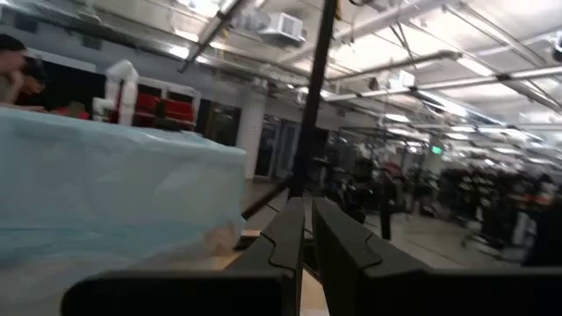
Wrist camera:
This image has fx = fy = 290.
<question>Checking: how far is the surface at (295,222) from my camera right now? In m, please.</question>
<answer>0.08 metres</answer>
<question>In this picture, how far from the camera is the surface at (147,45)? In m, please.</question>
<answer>4.80 metres</answer>
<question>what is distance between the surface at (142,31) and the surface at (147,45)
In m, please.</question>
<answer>0.26 metres</answer>
